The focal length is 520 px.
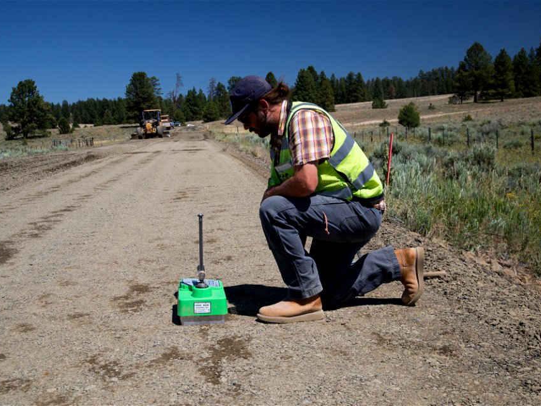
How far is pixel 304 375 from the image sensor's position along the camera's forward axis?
2860mm

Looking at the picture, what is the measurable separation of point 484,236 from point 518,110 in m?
66.7

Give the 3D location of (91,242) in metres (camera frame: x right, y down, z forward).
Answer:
(-2.15, 0.48, 6.18)

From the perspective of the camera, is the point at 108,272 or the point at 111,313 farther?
the point at 108,272

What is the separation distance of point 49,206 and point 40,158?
16096mm

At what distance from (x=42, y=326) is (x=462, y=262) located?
3680 millimetres

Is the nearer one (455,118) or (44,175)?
(44,175)

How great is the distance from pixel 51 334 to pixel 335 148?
2.27 meters

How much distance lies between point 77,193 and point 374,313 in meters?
8.40

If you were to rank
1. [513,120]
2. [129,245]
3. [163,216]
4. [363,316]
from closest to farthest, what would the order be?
[363,316], [129,245], [163,216], [513,120]

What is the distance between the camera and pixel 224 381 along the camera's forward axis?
2.82 metres

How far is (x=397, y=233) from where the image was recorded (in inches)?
246

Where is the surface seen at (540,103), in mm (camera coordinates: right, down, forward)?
(37372, -13768, 71959)

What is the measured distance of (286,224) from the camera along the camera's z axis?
11.4 ft

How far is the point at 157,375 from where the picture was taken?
2878mm

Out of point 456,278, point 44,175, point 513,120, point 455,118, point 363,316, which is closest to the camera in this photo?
point 363,316

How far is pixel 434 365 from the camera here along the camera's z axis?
2973 mm

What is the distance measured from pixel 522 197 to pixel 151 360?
7.40 m

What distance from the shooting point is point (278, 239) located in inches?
138

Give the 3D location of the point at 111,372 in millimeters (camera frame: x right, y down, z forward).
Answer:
(-902, 961, 2915)

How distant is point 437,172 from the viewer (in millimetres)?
12339

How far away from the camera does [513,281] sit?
4.61 meters

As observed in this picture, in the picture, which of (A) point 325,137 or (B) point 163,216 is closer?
(A) point 325,137
